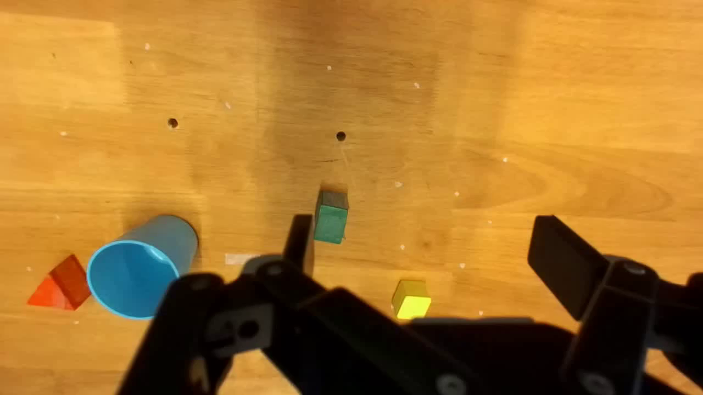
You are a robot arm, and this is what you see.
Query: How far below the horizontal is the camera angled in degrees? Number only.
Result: 72
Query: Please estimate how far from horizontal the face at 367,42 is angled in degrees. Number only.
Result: 0
